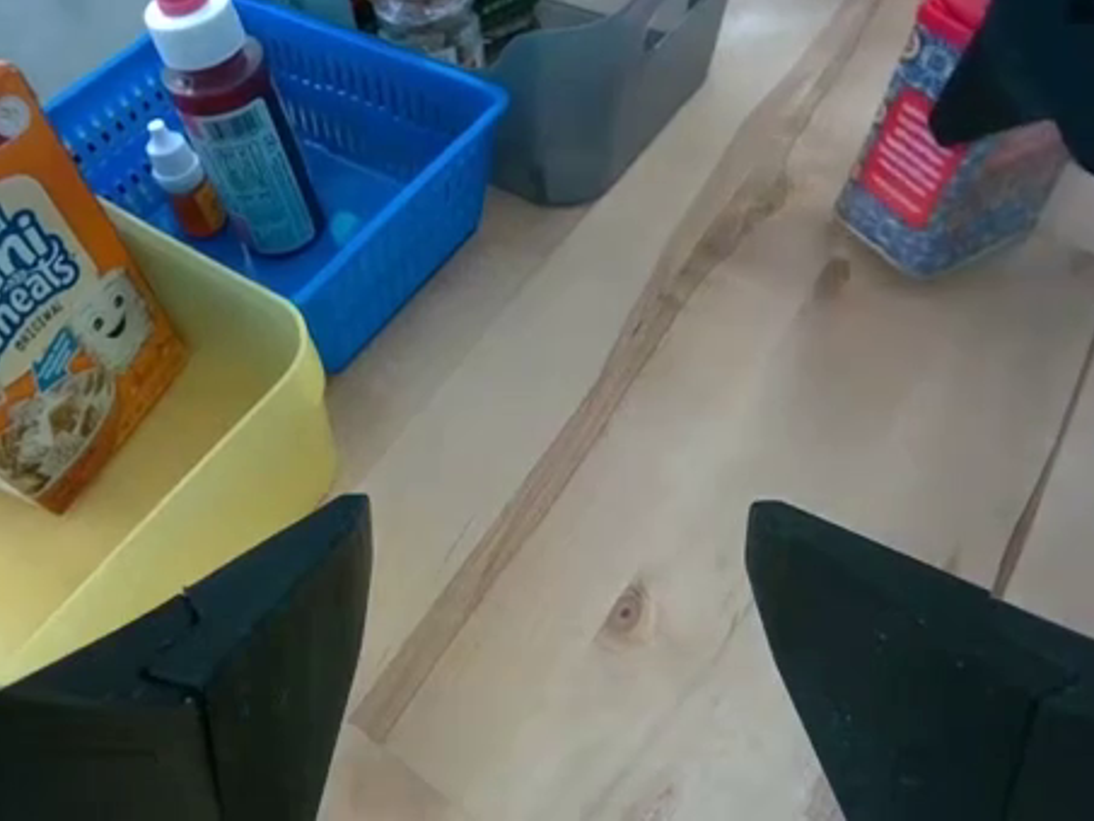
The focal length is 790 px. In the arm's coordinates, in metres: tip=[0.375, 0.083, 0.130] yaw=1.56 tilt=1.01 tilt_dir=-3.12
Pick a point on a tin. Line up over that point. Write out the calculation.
Tin: pixel (933, 153)
Going straight down, the gripper lands at: (554, 747)
Error right in the picture ≈ 0.120 m
Error up in the picture ≈ 0.148 m
Picture right, in the arm's axes = (cos(yaw), sin(yaw)) = (cos(1.56), sin(1.56)) = (0.011, 1.000)
Picture up, in the arm's axes = (-sin(yaw), cos(yaw)) = (-1.000, 0.011)
Move = error right · picture right + error up · picture up = 0.120 · (0.011, 1.000) + 0.148 · (-1.000, 0.011) = (-0.147, 0.122) m
Target = tip + move = (0.375, 0.083) + (-0.147, 0.122) = (0.228, 0.205) m
Length of the move = √((-0.147)² + 0.122²) = 0.191 m
Lined up to begin with (within 0.02 m)? 0.191 ≥ 0.02, so no
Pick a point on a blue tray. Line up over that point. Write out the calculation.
Blue tray: pixel (390, 131)
Going straight down, the gripper lands at: (554, 747)
Error right in the picture ≈ -0.054 m
Error up in the picture ≈ 0.215 m
Picture right, in the arm's axes = (cos(yaw), sin(yaw)) = (cos(1.56), sin(1.56)) = (0.011, 1.000)
Picture up, in the arm's axes = (-sin(yaw), cos(yaw)) = (-1.000, 0.011)
Move = error right · picture right + error up · picture up = -0.054 · (0.011, 1.000) + 0.215 · (-1.000, 0.011) = (-0.216, -0.052) m
Target = tip + move = (0.375, 0.083) + (-0.216, -0.052) = (0.159, 0.031) m
Length of the move = √((-0.216)² + (-0.052)²) = 0.222 m
Lined up to begin with (within 0.02 m)? 0.222 ≥ 0.02, so no
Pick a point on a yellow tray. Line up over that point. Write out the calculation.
Yellow tray: pixel (76, 544)
Going straight down, the gripper lands at: (554, 747)
Error right in the picture ≈ -0.150 m
Error up in the picture ≈ 0.062 m
Picture right, in the arm's axes = (cos(yaw), sin(yaw)) = (cos(1.56), sin(1.56)) = (0.011, 1.000)
Picture up, in the arm's axes = (-sin(yaw), cos(yaw)) = (-1.000, 0.011)
Move = error right · picture right + error up · picture up = -0.150 · (0.011, 1.000) + 0.062 · (-1.000, 0.011) = (-0.064, -0.149) m
Target = tip + move = (0.375, 0.083) + (-0.064, -0.149) = (0.311, -0.066) m
Length of the move = √((-0.064)² + (-0.149)²) = 0.162 m
Lined up to begin with (within 0.02 m)? 0.162 ≥ 0.02, so no
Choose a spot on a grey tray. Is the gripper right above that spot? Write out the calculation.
Grey tray: pixel (617, 73)
Going straight down, the gripper lands at: (554, 747)
Error right in the picture ≈ 0.031 m
Error up in the picture ≈ 0.198 m
Picture right, in the arm's axes = (cos(yaw), sin(yaw)) = (cos(1.56), sin(1.56)) = (0.011, 1.000)
Picture up, in the arm's axes = (-sin(yaw), cos(yaw)) = (-1.000, 0.011)
Move = error right · picture right + error up · picture up = 0.031 · (0.011, 1.000) + 0.198 · (-1.000, 0.011) = (-0.198, 0.033) m
Target = tip + move = (0.375, 0.083) + (-0.198, 0.033) = (0.177, 0.116) m
Length of the move = √((-0.198)² + 0.033²) = 0.201 m
Lined up (within 0.02 m)? 0.201 ≥ 0.02, so no
